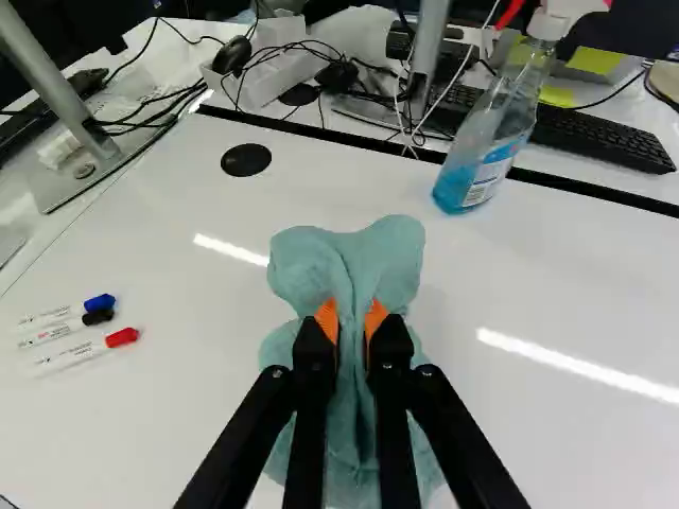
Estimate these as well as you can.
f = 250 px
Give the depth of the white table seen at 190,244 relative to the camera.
roughly 36.6 cm

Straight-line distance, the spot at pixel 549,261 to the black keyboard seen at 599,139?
roughly 28.6 cm

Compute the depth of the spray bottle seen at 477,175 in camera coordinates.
roughly 32.5 cm

